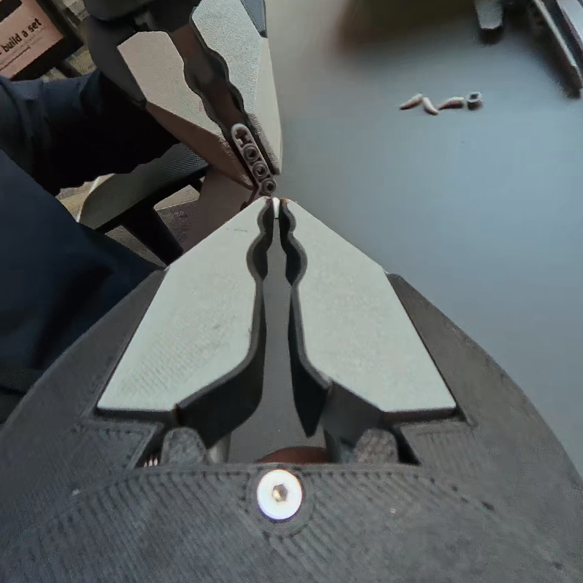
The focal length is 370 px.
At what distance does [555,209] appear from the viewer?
0.155 m

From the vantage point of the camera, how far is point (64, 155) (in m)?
0.361

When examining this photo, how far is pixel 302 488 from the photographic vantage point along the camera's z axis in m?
0.055

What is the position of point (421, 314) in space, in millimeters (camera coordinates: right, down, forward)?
(29, 4, 87)

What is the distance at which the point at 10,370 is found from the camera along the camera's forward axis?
0.244 metres

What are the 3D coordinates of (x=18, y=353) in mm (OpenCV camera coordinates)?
(-184, 38, 254)

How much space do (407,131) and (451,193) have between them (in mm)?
52

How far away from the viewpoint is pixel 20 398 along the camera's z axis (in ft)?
0.808

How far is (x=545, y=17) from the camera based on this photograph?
0.170 m

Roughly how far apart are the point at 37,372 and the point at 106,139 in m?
0.223

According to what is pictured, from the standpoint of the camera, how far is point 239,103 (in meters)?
0.153

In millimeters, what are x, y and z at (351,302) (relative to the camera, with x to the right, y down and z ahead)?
(14, 1, 89)

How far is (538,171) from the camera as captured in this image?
163 millimetres

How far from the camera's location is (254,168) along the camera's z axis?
147 mm
